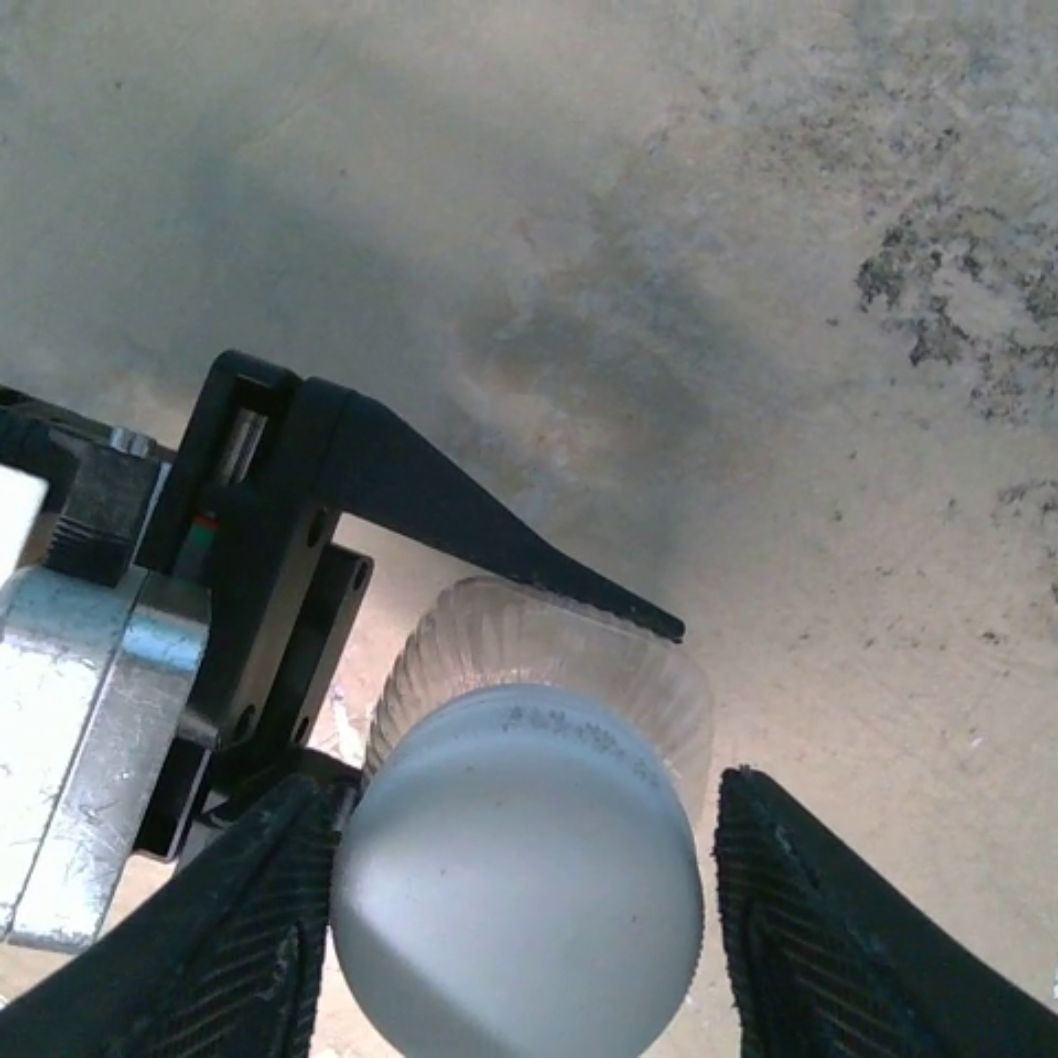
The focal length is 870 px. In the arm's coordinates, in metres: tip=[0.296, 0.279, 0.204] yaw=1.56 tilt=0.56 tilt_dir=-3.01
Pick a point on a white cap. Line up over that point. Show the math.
White cap: at (519, 898)
Going straight down, the gripper lands at: (525, 818)
Offset right in the image ≈ -0.001 m
Offset up in the image ≈ -0.007 m
Image right, in the arm's axes = (cos(yaw), sin(yaw)) = (cos(1.56), sin(1.56)) = (0.011, 1.000)
Image up, in the arm's axes = (-sin(yaw), cos(yaw)) = (-1.000, 0.011)
Move = offset right * image right + offset up * image up = -0.001 * (0.011, 1.000) + (-0.007) * (-1.000, 0.011) = (0.007, -0.001) m
New position = tip + move = (0.296, 0.279) + (0.007, -0.001) = (0.303, 0.278) m
Length of the move = sqrt(0.007^2 + (-0.001)^2) = 0.007 m
Lined up before moving (within 0.02 m)? 0.007 < 0.02, so yes
